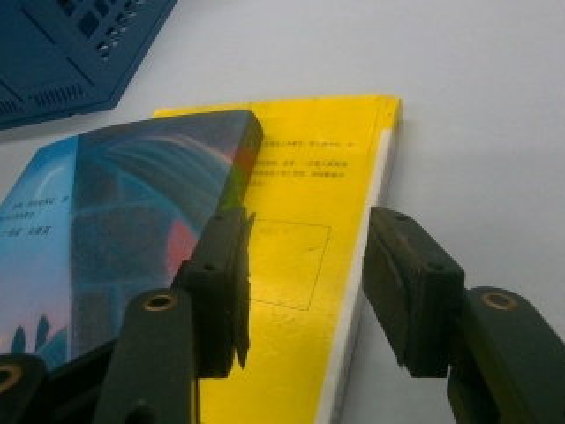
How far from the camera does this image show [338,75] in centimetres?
21.7

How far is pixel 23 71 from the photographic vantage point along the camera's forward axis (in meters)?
0.279

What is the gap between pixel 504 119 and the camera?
6.44 inches

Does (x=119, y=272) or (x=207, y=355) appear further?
(x=119, y=272)

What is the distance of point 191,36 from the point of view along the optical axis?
1.013ft

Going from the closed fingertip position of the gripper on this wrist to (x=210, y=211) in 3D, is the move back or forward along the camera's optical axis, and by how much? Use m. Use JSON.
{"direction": "forward", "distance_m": 0.036}

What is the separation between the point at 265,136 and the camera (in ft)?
0.605

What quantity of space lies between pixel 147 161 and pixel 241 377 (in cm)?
10.6

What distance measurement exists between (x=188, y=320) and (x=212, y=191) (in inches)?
3.77

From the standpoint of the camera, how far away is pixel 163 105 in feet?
0.876

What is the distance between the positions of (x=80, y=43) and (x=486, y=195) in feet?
0.901

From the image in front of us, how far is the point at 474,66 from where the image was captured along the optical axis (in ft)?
0.609

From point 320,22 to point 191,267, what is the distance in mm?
231

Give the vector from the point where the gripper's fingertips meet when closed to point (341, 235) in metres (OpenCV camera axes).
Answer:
(0.016, 0.002, 0.031)

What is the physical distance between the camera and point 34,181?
0.720ft

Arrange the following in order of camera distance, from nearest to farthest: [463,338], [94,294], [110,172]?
[463,338]
[94,294]
[110,172]

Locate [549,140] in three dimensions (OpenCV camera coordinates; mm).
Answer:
(104, -28, 152)

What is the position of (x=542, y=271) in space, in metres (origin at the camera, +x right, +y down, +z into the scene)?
(0.085, 0.019, 0.127)

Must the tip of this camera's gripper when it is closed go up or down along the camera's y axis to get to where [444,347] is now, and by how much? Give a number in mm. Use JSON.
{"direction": "down", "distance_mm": 19}

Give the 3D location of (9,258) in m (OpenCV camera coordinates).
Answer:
(-0.133, 0.023, 0.183)

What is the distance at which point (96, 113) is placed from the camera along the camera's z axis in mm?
298

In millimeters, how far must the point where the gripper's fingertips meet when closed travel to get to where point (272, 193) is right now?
55

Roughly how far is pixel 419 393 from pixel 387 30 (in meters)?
0.192

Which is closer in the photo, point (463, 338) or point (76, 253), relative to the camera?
point (463, 338)

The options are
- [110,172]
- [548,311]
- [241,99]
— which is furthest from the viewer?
[241,99]

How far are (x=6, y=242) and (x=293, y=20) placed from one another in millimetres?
224
